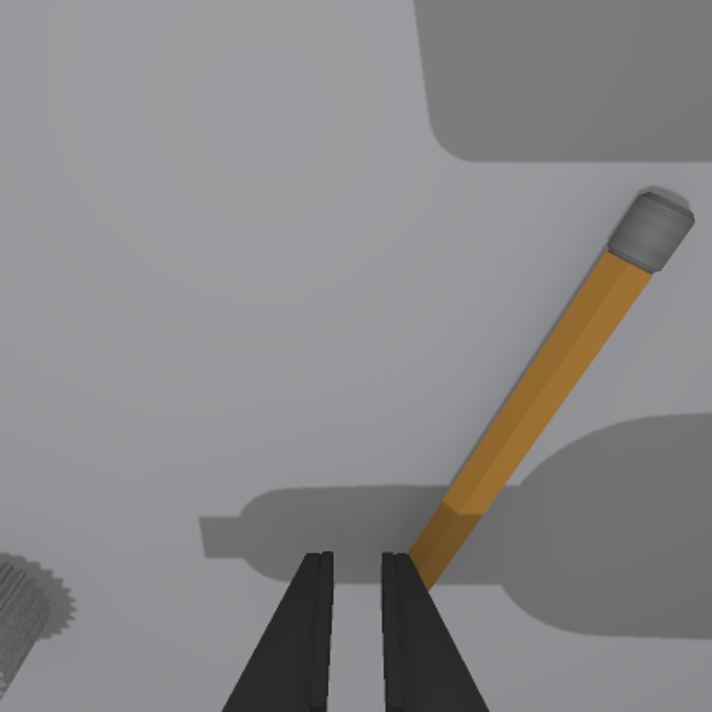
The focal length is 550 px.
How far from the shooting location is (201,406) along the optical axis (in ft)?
0.340

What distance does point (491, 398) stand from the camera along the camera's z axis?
103mm

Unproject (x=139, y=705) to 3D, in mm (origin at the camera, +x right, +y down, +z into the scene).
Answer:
(-57, 92, 142)

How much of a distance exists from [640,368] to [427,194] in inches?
1.99

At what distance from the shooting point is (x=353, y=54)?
0.079m

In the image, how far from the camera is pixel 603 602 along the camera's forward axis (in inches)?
4.93

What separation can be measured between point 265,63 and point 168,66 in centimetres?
1.4

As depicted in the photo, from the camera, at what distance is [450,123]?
0.272 ft

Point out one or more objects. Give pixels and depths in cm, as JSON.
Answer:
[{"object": "pencil", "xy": [553, 374], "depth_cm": 9.1}]

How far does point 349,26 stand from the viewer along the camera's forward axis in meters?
0.078

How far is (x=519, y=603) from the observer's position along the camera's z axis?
0.126 metres

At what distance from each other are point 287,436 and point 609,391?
0.061 metres

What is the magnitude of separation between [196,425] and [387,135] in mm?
62

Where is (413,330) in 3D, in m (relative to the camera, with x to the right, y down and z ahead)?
(0.010, -0.004, 0.097)

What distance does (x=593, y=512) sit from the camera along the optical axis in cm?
11.4
